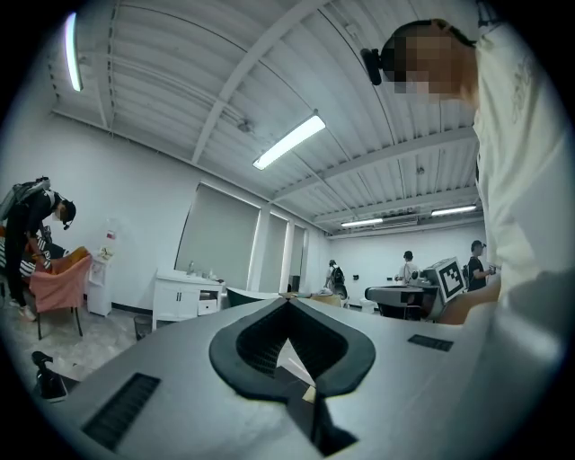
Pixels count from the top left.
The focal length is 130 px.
The surface at (326, 190) is at a depth of 3.0 meters.
In terms of distance to the camera, between the surface at (367, 154) and the surface at (280, 217) the larger belongs to the surface at (280, 217).
The depth of the surface at (293, 277) is 4.1 meters.
The straight-line distance between the surface at (356, 253) and the surface at (233, 211) is 4.3 meters.
Measured from the camera, the surface at (299, 247) is 4.4 meters away.
